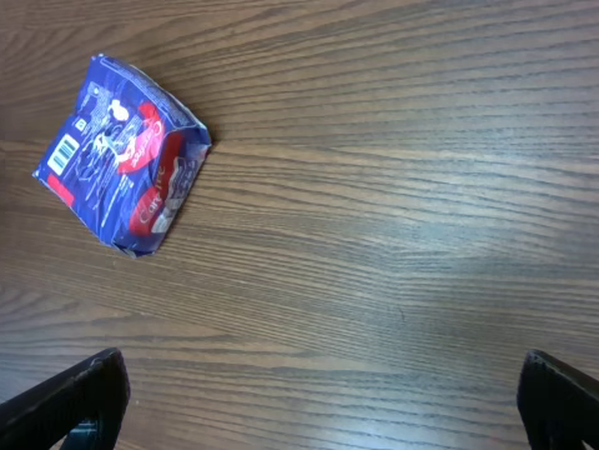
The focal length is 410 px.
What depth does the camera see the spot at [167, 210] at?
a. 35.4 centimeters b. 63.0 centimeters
a
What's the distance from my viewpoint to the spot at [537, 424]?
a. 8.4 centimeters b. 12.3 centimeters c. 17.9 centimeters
a
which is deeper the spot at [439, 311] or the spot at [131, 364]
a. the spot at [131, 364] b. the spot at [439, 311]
a
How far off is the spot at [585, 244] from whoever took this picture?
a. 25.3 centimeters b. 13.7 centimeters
a
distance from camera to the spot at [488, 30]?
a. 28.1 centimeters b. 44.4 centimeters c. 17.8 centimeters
a
